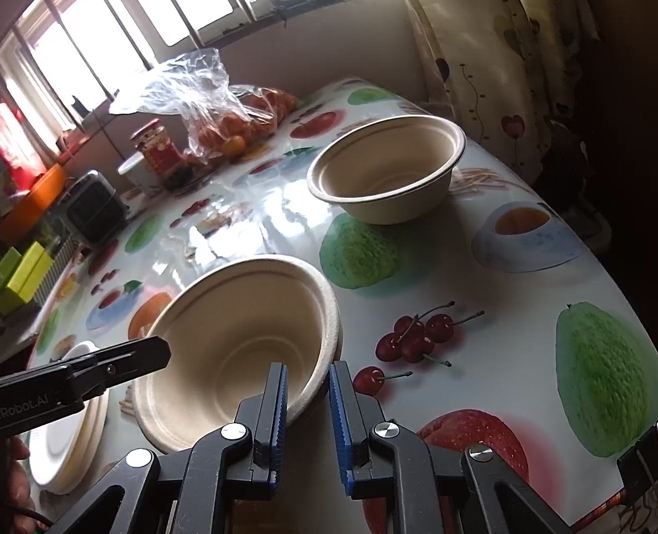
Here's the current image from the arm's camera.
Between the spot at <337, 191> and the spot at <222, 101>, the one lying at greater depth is the spot at <222, 101>.
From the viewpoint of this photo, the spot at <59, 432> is 0.21 m away.
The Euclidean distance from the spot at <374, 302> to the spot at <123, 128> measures 0.83 m.
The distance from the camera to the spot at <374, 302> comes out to 0.20 m.
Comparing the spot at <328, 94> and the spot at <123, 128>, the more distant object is the spot at <123, 128>.
